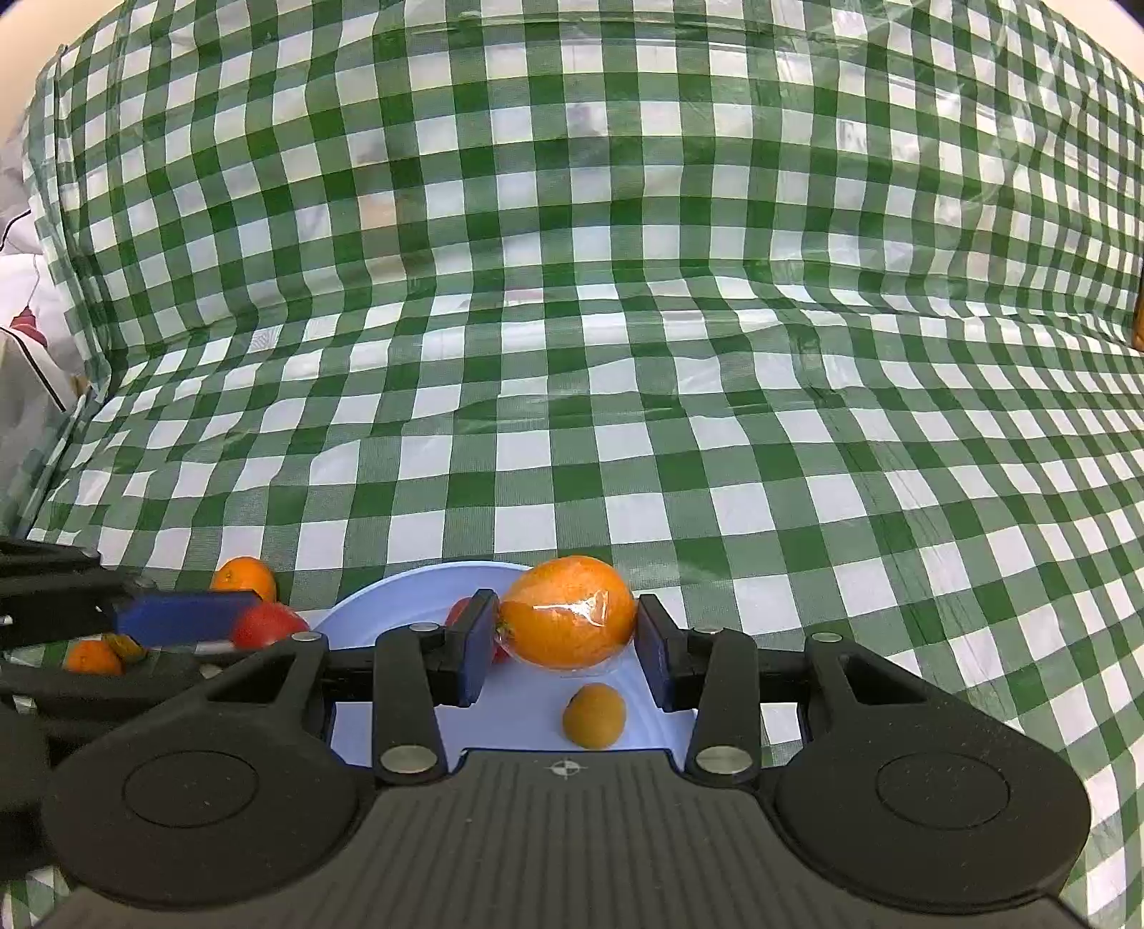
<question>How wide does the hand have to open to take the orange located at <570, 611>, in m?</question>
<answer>0.036 meters</answer>
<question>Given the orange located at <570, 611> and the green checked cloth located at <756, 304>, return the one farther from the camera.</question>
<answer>the green checked cloth</answer>
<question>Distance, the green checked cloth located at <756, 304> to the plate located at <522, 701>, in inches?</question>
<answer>14.3 inches</answer>
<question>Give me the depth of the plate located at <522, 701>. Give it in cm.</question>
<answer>22.8 centimeters</answer>
